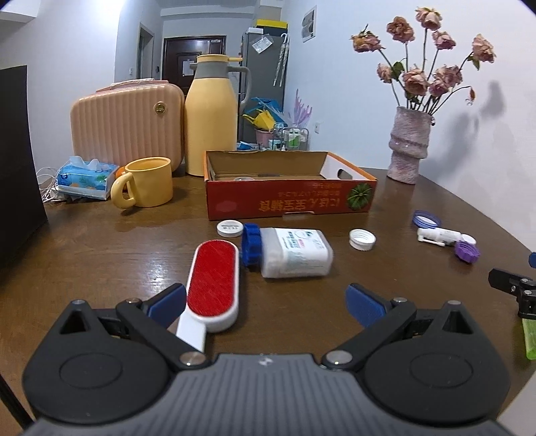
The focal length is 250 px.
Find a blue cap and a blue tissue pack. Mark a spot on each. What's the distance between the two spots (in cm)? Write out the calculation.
Blue cap: at (252, 242), depth ≈ 29.1 cm
Blue tissue pack: at (75, 180), depth ≈ 42.1 cm
Difference across the image ≈ 41.4 cm
Depth difference = 42.1 - 29.1 = 13.0 cm
Distance = √(difference across the image² + depth difference²) = √(41.4² + 13.0²) = 43.4 cm
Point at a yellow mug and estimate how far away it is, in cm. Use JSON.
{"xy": [147, 177], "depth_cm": 42.0}
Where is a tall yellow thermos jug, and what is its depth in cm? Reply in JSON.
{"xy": [211, 106], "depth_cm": 53.9}
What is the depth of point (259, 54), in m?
2.578
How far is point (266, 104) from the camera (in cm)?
254.7
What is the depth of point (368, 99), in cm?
122.9
